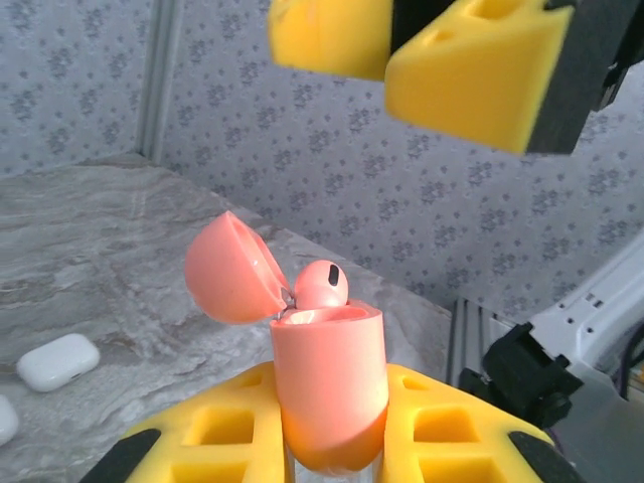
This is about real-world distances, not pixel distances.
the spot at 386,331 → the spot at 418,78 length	53.3 centimeters
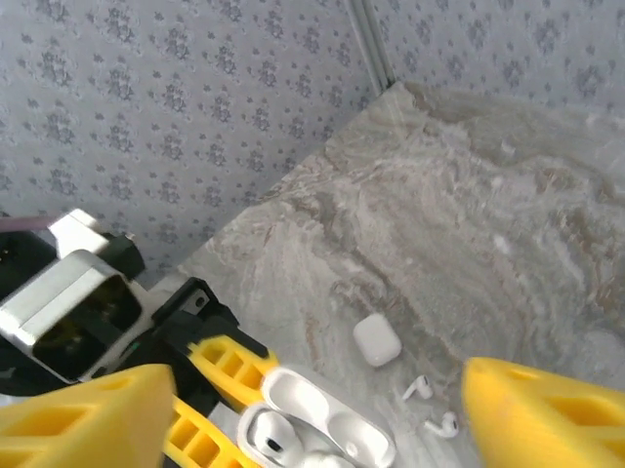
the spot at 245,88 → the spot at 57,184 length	36.8 centimeters
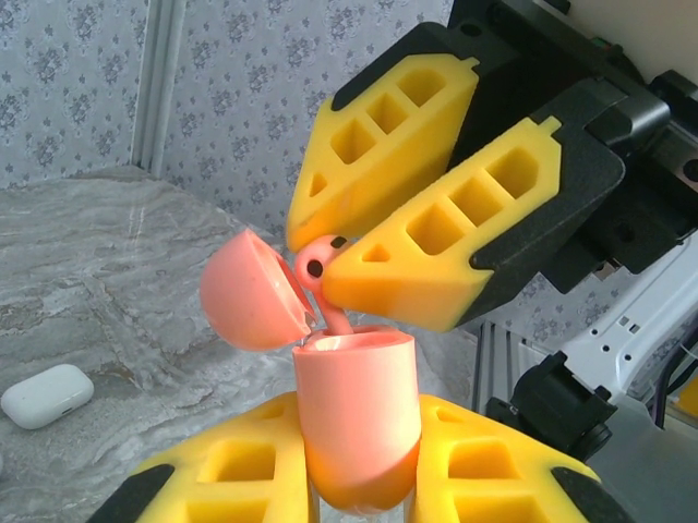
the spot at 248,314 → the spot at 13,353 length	44.3 centimeters
